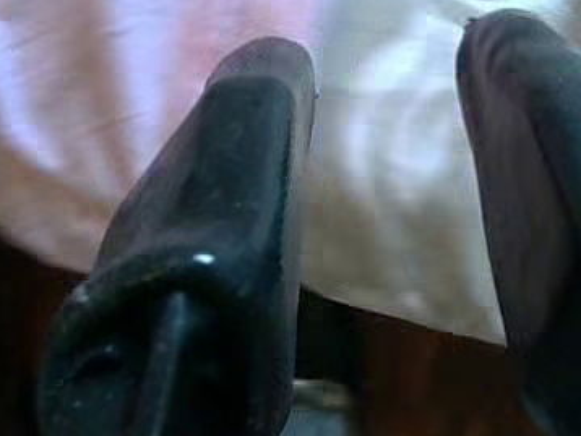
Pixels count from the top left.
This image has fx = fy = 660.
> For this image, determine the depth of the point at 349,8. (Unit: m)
approximately 0.273 m
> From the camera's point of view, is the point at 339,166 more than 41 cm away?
no
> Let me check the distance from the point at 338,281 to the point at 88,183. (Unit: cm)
approximately 11.9 cm
